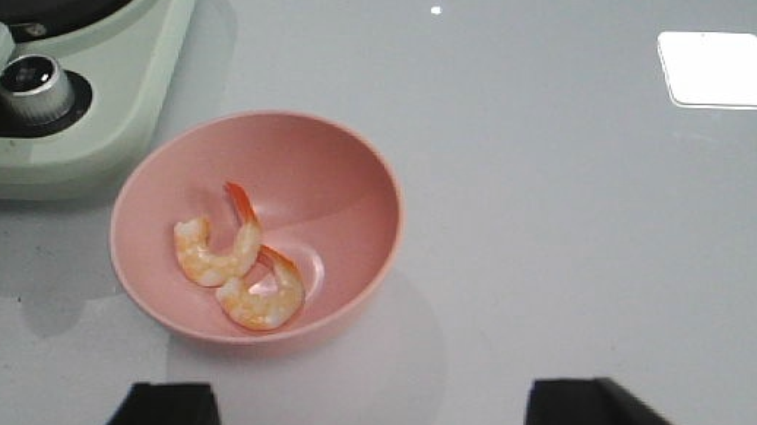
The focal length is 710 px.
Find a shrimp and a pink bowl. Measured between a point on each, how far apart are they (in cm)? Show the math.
Shrimp: at (259, 311), depth ≈ 35.5 cm
Pink bowl: at (323, 190), depth ≈ 38.4 cm
Difference across the image ≈ 6.9 cm
Depth difference = 38.4 - 35.5 = 2.9 cm
Straight-line distance = √(difference across the image² + depth difference²) = √(6.9² + 2.9²) = 7.5 cm
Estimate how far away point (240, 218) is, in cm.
37.5
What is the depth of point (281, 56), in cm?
48.8
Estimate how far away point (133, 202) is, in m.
0.345
